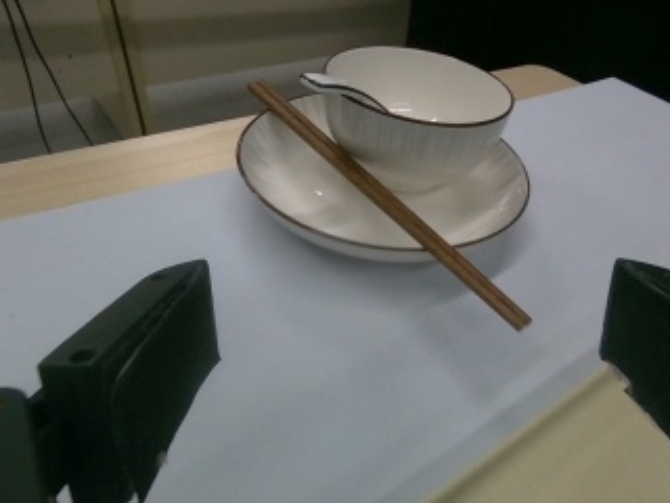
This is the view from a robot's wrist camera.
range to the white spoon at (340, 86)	221 mm.
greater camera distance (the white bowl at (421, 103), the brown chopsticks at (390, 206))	The white bowl.
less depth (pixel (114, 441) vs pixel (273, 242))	Pixel (114, 441).
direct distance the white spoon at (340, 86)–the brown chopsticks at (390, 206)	63 mm.
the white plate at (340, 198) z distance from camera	285 mm.
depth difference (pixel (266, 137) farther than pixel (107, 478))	239 mm.
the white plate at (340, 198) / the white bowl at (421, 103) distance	94 mm.
